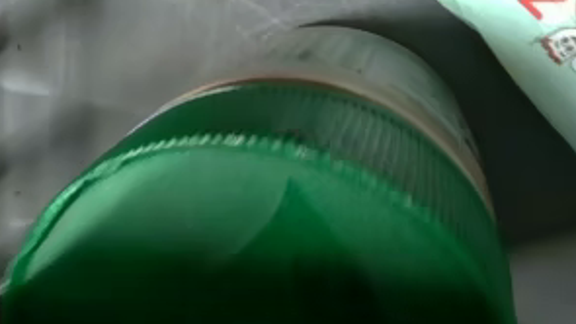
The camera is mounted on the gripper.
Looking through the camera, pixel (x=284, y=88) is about 9 cm away.
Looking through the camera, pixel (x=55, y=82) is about 16 cm away.
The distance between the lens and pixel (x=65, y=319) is 8 cm.
